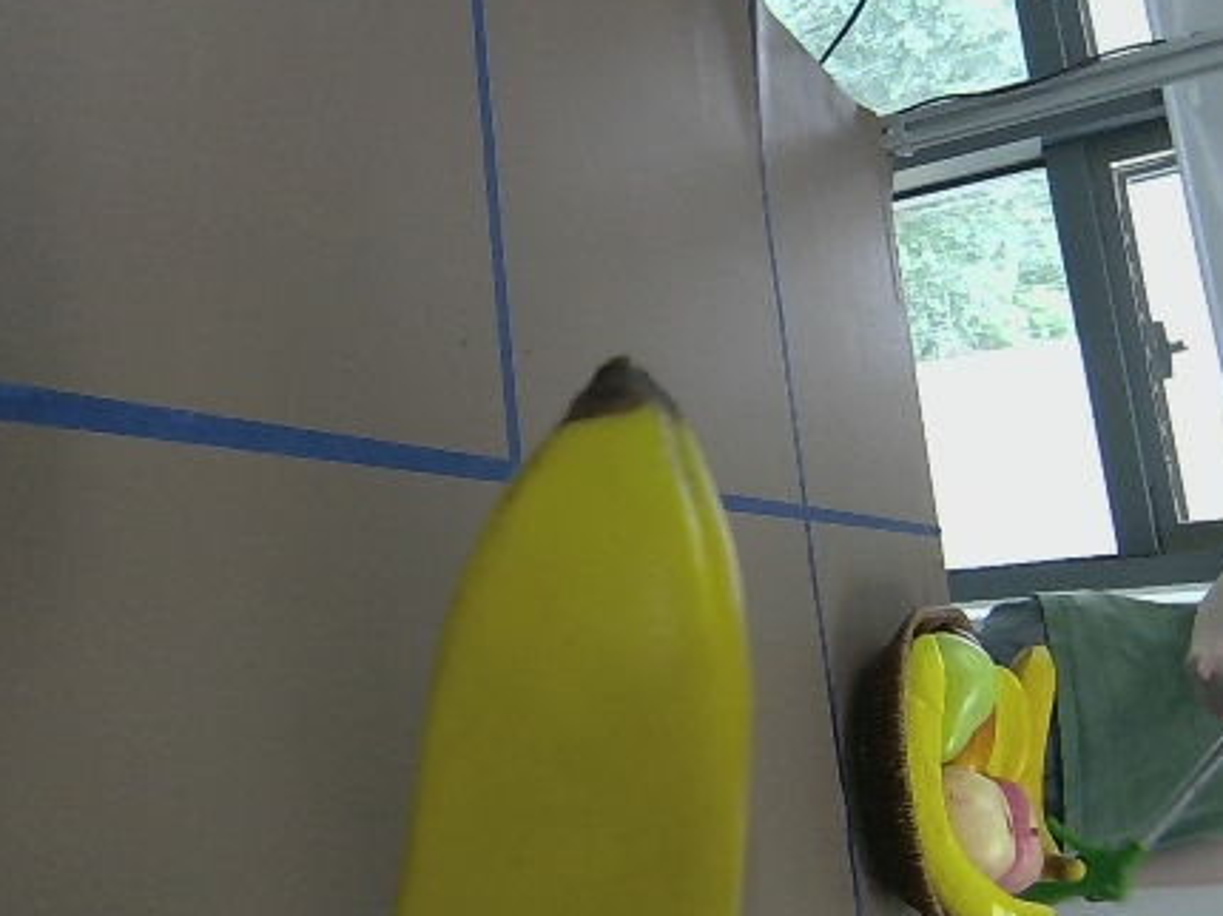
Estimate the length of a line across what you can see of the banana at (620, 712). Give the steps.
True size ≈ 3.1 cm
Edges: (429, 703), (745, 718)
Apparent size = √((745 - 429)² + (718 - 703)²) = 316 px
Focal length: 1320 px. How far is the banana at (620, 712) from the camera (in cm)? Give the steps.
Depth = focal length × true size / apparent size = 1320 × 3.1 / 316 = 12.9 cm
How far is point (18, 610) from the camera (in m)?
0.337
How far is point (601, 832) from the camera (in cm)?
12.4
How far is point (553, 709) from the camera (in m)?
0.127
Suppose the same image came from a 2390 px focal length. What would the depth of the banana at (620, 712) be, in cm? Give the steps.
Depth = focal length × true size / apparent size = 2390 × 3.1 / 316 = 23.4 cm
